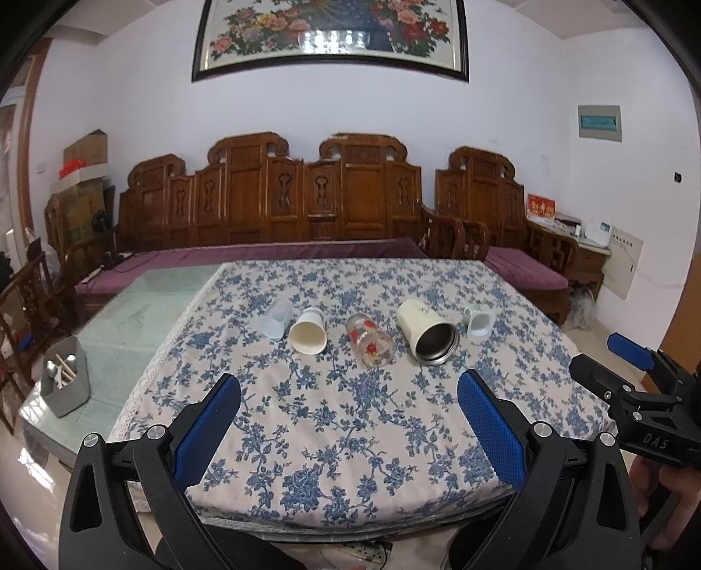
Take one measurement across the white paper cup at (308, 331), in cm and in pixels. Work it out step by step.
Real span ≈ 7.0 cm
Edges: (288, 336), (325, 328)
Apparent span = √((325 - 288)² + (336 - 328)²) = 38 px
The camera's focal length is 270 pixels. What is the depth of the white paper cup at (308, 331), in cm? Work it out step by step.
Distance = focal length · real span / apparent span = 270 · 7.0 / 38 = 49.7 cm
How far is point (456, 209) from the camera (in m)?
1.559
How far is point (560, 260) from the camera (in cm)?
123.0
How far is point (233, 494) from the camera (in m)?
0.244
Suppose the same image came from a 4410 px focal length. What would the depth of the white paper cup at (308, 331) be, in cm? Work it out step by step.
Distance = focal length · real span / apparent span = 4410 · 7.0 / 38 = 812.4 cm
